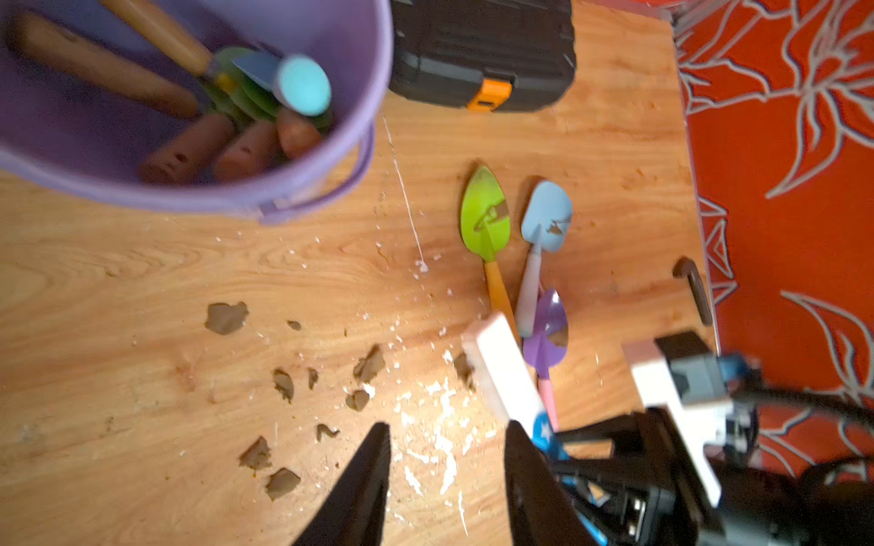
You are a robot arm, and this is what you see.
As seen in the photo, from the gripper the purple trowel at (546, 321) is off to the right.
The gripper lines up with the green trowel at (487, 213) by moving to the right.
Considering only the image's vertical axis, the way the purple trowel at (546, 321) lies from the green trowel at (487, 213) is down.
